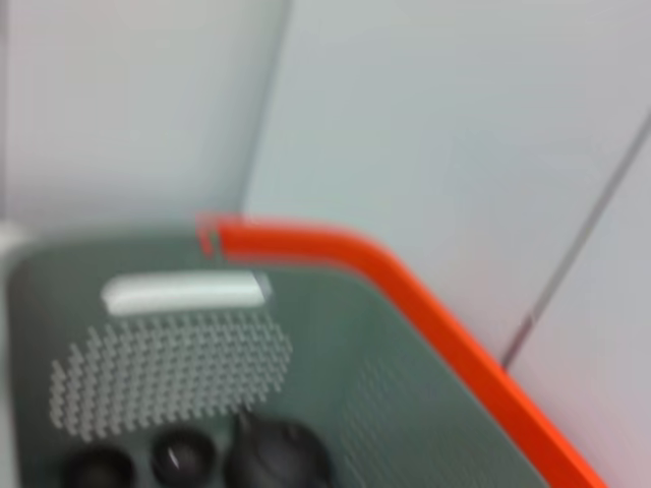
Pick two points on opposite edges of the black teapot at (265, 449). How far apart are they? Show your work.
Real size: about 7.2 cm
Edge pixels: (231, 449), (326, 449)
Size in the image = 326 - 231 = 95 px
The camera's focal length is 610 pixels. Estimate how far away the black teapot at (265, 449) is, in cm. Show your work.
Distance from the camera = focal length * real size / size in the image = 610 * 7.2 / 95 = 46.2 cm
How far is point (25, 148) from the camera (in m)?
0.613
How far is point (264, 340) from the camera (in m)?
0.450
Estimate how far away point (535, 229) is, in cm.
42.8
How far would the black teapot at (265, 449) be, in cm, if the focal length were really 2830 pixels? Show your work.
Distance from the camera = focal length * real size / size in the image = 2830 * 7.2 / 95 = 214.5 cm
